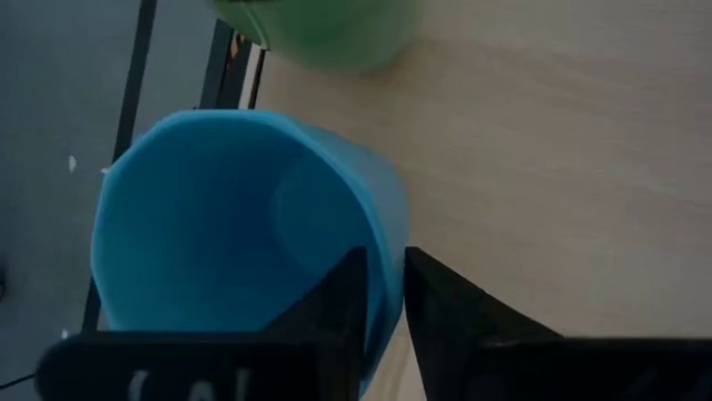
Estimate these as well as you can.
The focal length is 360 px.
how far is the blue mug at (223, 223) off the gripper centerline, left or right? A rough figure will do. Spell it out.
left: sixty-three millimetres
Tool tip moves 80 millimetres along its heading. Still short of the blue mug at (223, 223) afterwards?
no
